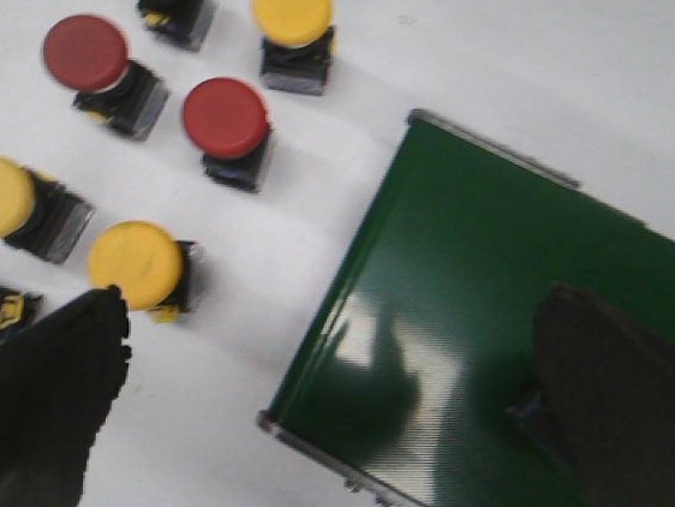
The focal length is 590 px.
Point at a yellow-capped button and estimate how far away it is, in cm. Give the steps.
Pixel: (135, 255)
Endpoints: (99, 238), (174, 287)
Apparent span = sqrt((174 - 99)^2 + (287 - 238)^2) = 90 px
Physical span ≈ 3.8 cm
Depth = focal length * physical span / apparent span = 590 * 3.8 / 90 = 24.9 cm
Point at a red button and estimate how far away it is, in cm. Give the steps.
Pixel: (84, 47)
Endpoints: (43, 52), (127, 52)
Apparent span = 127 - 43 = 84 px
Physical span ≈ 3.7 cm
Depth = focal length * physical span / apparent span = 590 * 3.7 / 84 = 26.0 cm
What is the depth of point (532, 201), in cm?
26.2
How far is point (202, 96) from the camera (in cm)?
26.2
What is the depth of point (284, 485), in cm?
29.7
